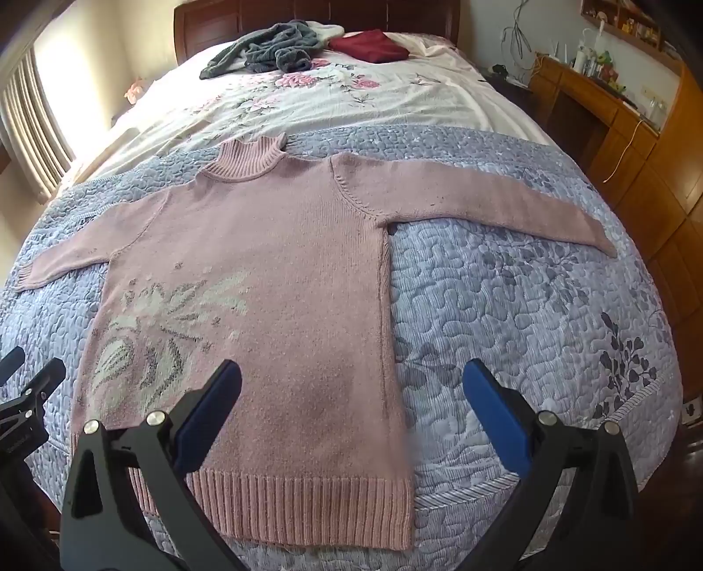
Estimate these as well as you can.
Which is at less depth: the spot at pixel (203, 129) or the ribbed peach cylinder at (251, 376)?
Not found.

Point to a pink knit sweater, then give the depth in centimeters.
(264, 246), 34.3 centimeters

